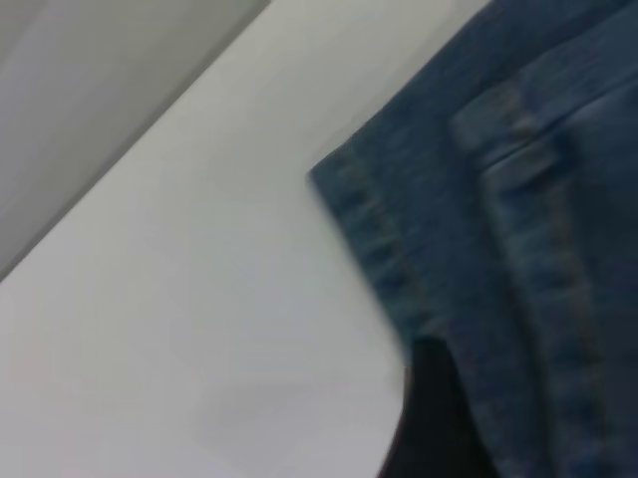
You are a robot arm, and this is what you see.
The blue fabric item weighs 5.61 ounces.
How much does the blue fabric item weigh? The blue fabric item weighs 5.61 ounces.
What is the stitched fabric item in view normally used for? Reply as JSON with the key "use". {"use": "wearing as clothing"}
Length of the straight line joining the surface at (139, 346) and the leg hem at pixel (369, 219)? Use inches. No need to be exact. Use a full sentence. As the crow flies, the surface at (139, 346) to the leg hem at pixel (369, 219) is 4 inches.
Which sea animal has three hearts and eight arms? An octopus
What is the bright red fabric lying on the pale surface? It's blue, not red; it looks like denim.
Quick sanity check: the surface at (377, 201) more than 10 inches out from the camera? (Y/N) N
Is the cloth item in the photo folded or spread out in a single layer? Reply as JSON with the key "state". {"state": "folded"}
